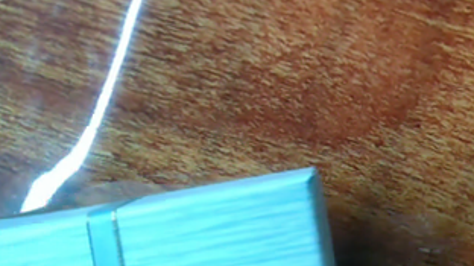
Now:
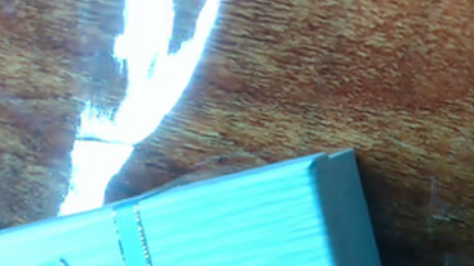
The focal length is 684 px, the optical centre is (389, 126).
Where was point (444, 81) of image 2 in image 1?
[347, 117]
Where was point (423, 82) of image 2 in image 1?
[325, 117]
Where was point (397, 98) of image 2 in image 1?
[298, 130]
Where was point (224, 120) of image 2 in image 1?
[118, 140]
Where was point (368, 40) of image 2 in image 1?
[273, 68]
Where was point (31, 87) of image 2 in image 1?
out of view
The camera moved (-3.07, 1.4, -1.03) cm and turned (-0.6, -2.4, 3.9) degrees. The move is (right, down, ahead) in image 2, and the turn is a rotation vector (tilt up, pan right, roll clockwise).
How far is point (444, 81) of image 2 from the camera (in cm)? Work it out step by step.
In image 1: (347, 117)
Lens distortion: small
Corrected for the turn = (347, 117) rotated by (0.6, 2.4, -3.9) degrees = (375, 112)
Disparity in x = 375 - 444 = -69 px
Pixels from centre = 375 - 389 = -14 px
Depth = (focal length · move right - pixels from centre · move ahead) / disparity = (684 · (-3.07) - (-14) · (-1.03)) / (-69) = (-2099.88 - 14.42) / (-69) = -2114.3 / (-69) = 30.6 cm
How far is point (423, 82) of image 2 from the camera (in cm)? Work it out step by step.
In image 1: (325, 117)
Lens distortion: small
Corrected for the turn = (325, 117) rotated by (0.6, 2.4, -3.9) degrees = (353, 113)
Disparity in x = 353 - 423 = -70 px
Pixels from centre = 353 - 389 = -36 px
Depth = (focal length · move right - pixels from centre · move ahead) / disparity = (684 · (-3.07) - (-36) · (-1.03)) / (-70) = (-2099.88 - 37.08) / (-70) = -2136.96 / (-70) = 30.5 cm
